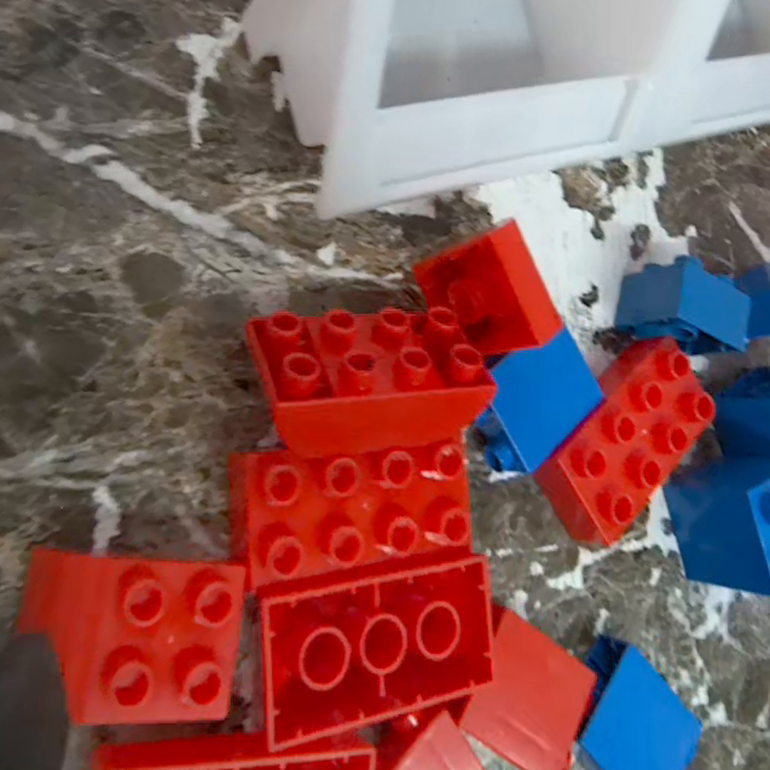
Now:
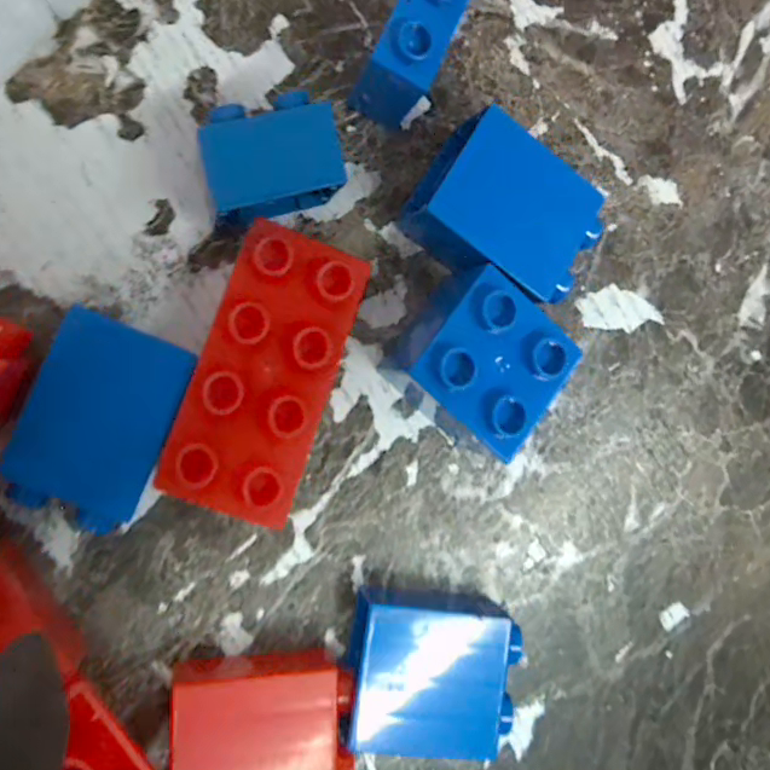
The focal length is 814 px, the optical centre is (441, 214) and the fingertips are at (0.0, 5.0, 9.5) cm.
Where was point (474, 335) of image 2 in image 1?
out of view
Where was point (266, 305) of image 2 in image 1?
[664, 392]
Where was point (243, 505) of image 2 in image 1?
[607, 511]
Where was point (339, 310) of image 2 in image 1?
[690, 427]
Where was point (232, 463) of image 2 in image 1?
[607, 479]
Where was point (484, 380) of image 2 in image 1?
out of view
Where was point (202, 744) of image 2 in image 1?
[510, 664]
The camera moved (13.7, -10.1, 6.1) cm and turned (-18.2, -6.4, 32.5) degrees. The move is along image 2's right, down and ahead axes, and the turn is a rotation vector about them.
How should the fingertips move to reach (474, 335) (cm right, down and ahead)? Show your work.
Match in image 1: out of view, so can't triangulate
Depth ≈ 18.9 cm
Right of the camera ≈ 0.8 cm
Down from the camera ≈ 2.6 cm
From the fingertips = (right, down, depth) - fingertips = (0.8, 2.6, 18.9) - (0.0, 5.0, 9.5) = (0.8, -2.4, 9.4) cm
Between the fingers? no
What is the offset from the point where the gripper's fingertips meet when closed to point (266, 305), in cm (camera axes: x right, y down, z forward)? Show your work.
Match in image 1: (664, 392)
Lens distortion: small
Corrected for the turn = (664, 392) rotated by (18.2, 6.4, -32.5) degrees = (754, -35)
Disparity in x = 754 - 266 = 488 px
Pixels from centre = 754 - 441 = 313 px
Depth = (focal length · move right - pixels from centre · move ahead) / disparity = (814 · 13.7 - 313 · 6.1) / 488 = (11151.8 - 1909.3) / 488 = 9242.5 / 488 = 18.9 cm
Right of the camera = (x - centre x) · depth / focal length = (266 - 441) · 18.9 / 814 = -4.1 cm
Down from the camera = (y - centre y) · depth / focal length = (305 - 214) · 18.9 / 814 = 2.1 cm
From the fingertips = (right, down, depth) - fingertips = (-4.1, 2.1, 18.9) - (0.0, 5.0, 9.5) = (-4.1, -2.9, 9.4) cm
Between the fingers? no
